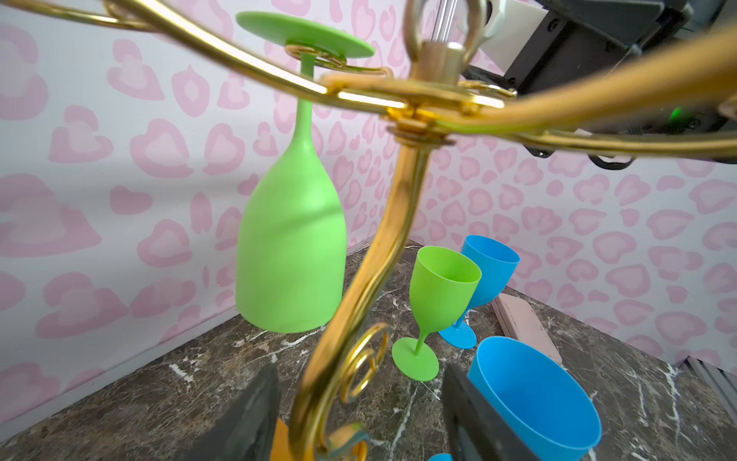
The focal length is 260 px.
Operator: What's the z-distance of point (464, 435) from the camera? [m] No need to be exact. Tell me briefly.
Robot: Close to 0.08 m.
Operator: Can you tell how far point (493, 22) is from the camera? [m] No need to be exact. Tell me briefly.
Robot: Close to 0.22 m.
Operator: What's the range from the camera to point (595, 49)? [m] No need to be exact. Tell me briefly.
Robot: Maybe 0.17 m.
Operator: When you look at this picture and think about how far things are from the camera, which would you say is nearer, point (565, 75) or point (76, 401)? Answer in a sentence.
Robot: Point (565, 75) is closest.
Operator: Could you estimate how far point (380, 188) is from the camera? [m] No need to be exact. Tell me briefly.
Robot: Looks like 0.74 m.
Operator: does point (108, 41) exceed 0.5 m in distance from the camera
Reply YES or NO.
Robot: NO.
